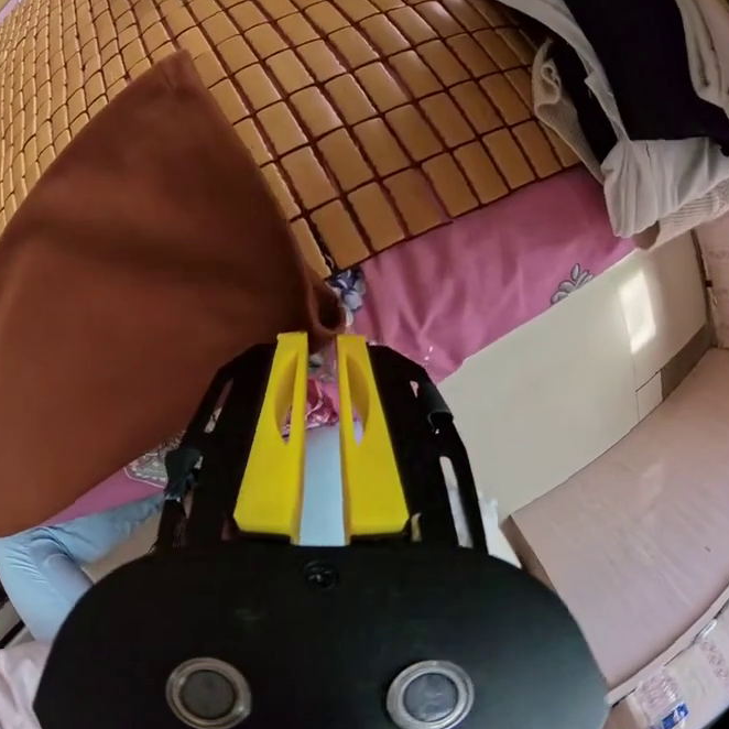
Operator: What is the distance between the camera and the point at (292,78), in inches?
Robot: About 4.7 in.
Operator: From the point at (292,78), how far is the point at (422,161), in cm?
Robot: Approximately 8.7 cm.
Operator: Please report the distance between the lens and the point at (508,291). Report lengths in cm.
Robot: Around 15.9 cm.
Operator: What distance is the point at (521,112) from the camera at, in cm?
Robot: Approximately 12.7 cm.
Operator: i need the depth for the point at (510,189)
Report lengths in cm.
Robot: 14.0 cm from the camera.
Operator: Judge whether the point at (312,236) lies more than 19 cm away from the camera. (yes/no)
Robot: No
